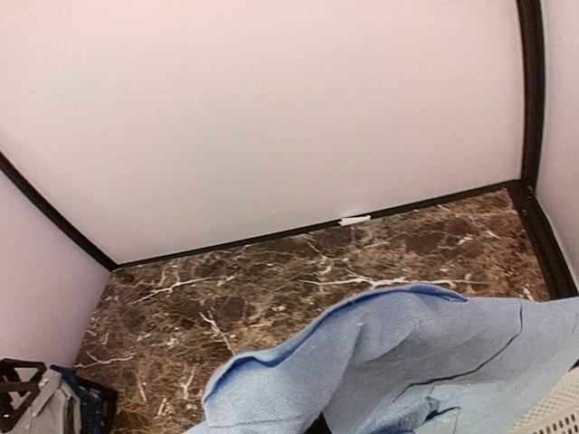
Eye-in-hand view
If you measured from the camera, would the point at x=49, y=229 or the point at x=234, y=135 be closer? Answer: point at x=234, y=135
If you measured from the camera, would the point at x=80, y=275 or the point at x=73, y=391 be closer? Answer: point at x=73, y=391
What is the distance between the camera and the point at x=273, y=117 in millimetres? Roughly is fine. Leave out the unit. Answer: 503
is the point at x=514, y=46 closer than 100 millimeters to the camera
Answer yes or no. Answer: No.
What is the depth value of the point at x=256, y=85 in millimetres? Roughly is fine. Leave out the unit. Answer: 464
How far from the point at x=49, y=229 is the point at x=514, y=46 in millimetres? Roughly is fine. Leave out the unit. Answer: 1205
